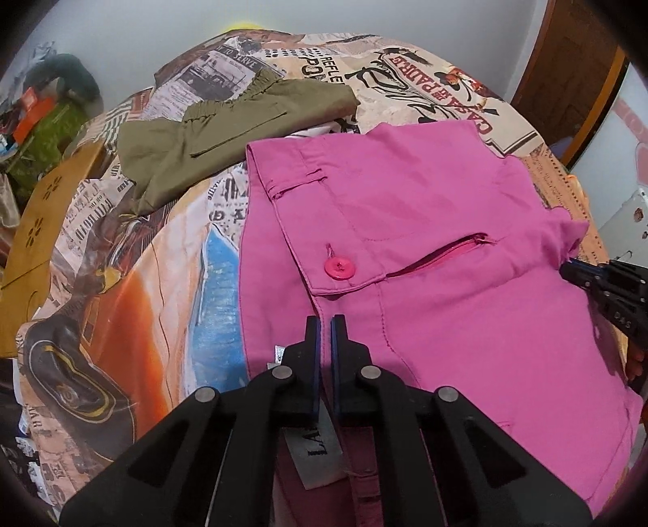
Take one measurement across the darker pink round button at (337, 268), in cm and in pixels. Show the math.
Actual size ≈ 1.7 cm
Endpoints: (324, 265), (355, 272)
Apparent size = √((355 - 324)² + (272 - 265)²) = 32 px
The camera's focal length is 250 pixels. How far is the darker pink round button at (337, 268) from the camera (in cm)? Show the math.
Depth = focal length × actual size / apparent size = 250 × 1.7 / 32 = 13.3 cm
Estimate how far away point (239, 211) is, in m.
0.192
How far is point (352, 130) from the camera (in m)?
0.258
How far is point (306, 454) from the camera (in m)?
0.073
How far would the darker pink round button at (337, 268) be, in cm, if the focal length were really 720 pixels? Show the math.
Depth = focal length × actual size / apparent size = 720 × 1.7 / 32 = 38.2 cm
